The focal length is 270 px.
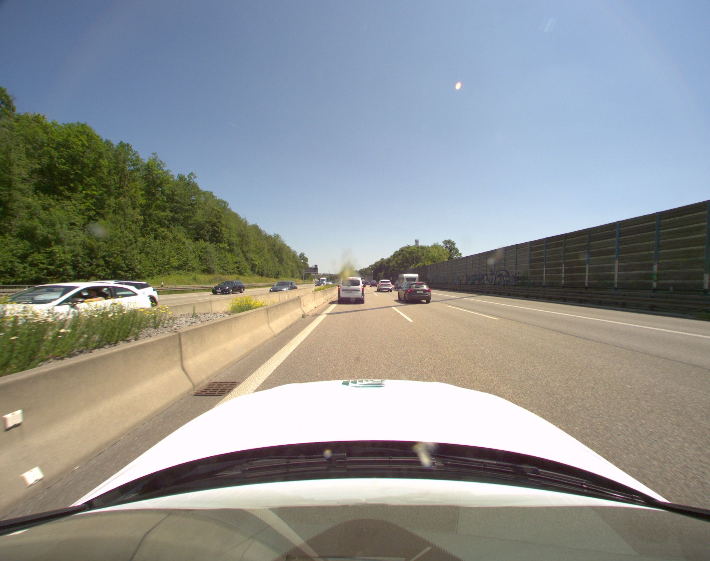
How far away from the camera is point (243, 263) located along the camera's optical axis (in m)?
67.0

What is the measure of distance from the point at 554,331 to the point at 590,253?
14.2 meters

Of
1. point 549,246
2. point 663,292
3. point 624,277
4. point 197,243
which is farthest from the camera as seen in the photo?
point 197,243

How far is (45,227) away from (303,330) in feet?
108

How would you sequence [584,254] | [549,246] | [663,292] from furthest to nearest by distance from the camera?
[549,246] → [584,254] → [663,292]

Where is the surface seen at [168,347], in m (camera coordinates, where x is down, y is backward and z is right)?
(0.89, -3.49, -2.51)

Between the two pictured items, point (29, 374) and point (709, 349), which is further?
point (709, 349)

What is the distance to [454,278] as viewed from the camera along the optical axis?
42.4m

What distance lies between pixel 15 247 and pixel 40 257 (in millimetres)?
1597

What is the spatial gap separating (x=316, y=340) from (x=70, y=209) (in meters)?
38.7

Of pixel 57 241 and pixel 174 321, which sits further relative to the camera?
pixel 57 241

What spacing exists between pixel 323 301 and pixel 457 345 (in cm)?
1238

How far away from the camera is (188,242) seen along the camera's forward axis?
155 ft

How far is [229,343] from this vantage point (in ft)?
16.5

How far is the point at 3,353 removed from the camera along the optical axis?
7.77 feet

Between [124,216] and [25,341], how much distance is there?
43638mm

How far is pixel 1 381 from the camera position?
87.7 inches

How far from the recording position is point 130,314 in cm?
447

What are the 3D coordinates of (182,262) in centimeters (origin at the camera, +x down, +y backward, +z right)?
(-269, -4304, -2873)

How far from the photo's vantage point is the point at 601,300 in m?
15.4

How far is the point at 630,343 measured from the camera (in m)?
6.22

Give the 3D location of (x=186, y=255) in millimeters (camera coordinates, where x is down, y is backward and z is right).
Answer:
(-3846, -43694, -28444)
